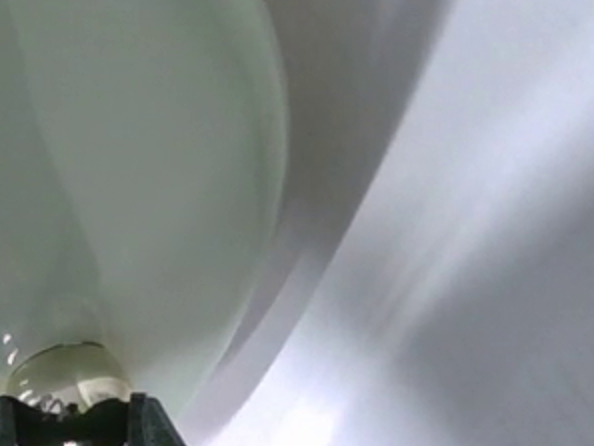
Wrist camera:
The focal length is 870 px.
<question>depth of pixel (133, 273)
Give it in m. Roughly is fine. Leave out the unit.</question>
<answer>0.14</answer>
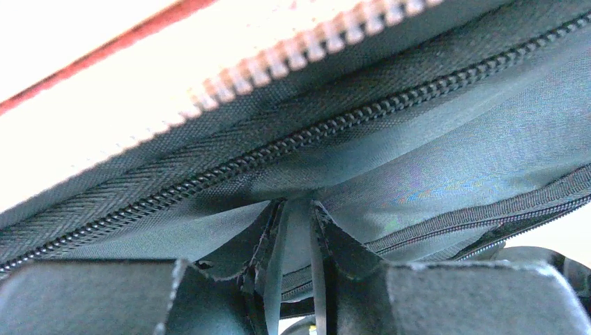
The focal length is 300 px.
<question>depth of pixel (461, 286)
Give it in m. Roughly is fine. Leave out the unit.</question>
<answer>0.03</answer>
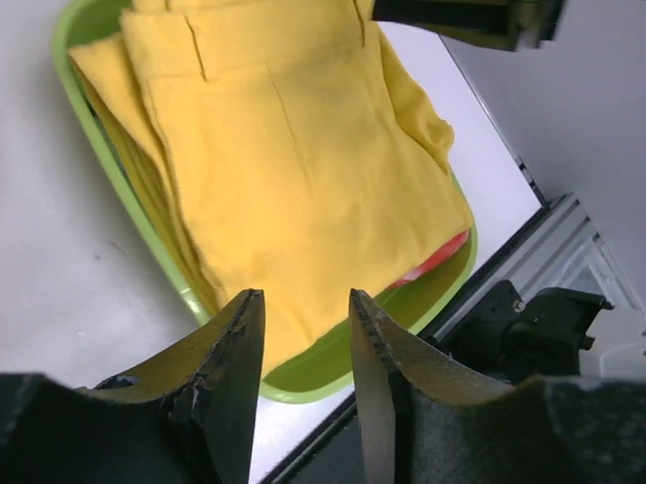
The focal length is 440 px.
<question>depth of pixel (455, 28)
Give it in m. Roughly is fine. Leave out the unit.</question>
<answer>0.24</answer>
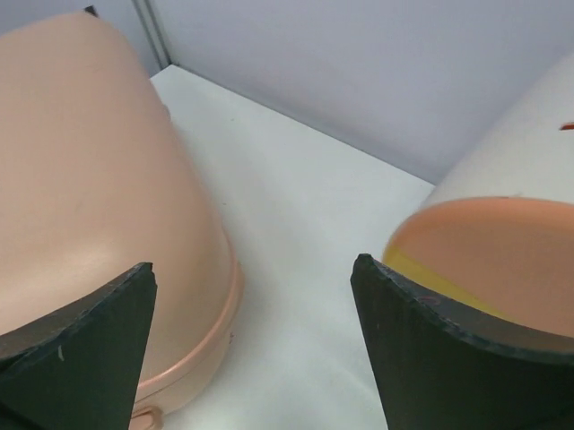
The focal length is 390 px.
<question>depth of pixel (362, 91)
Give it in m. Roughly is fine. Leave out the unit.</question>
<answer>0.46</answer>
